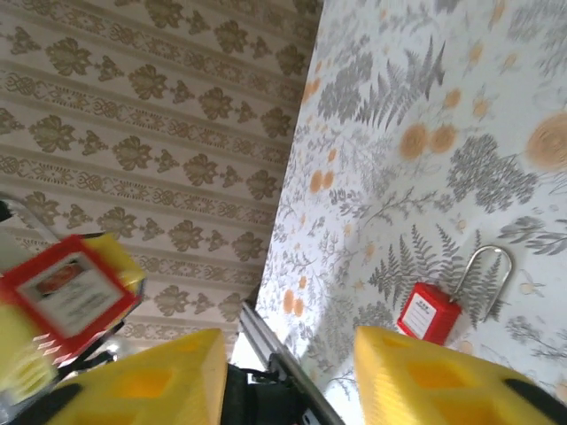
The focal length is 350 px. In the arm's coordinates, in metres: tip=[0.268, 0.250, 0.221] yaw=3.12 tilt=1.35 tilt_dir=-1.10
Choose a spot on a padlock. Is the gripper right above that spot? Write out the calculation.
Padlock: at (430, 313)
Where the gripper would land: right of the image
Offset right in the image ≈ -0.116 m
Offset up in the image ≈ 0.065 m
Image right, in the arm's axes = (cos(yaw), sin(yaw)) = (cos(3.12), sin(3.12)) = (-1.000, 0.022)
Image up, in the arm's axes = (-sin(yaw), cos(yaw)) = (-0.022, -1.000)
Move = offset right × image right + offset up × image up = -0.116 × (-1.000, 0.022) + 0.065 × (-0.022, -1.000) = (0.115, -0.068) m
Target = tip + move = (0.268, 0.250) + (0.115, -0.068) = (0.383, 0.182) m
Distance to move = √(0.115² + (-0.068)²) = 0.134 m
Lined up (within 0.02 m)? 0.134 ≥ 0.02, so no
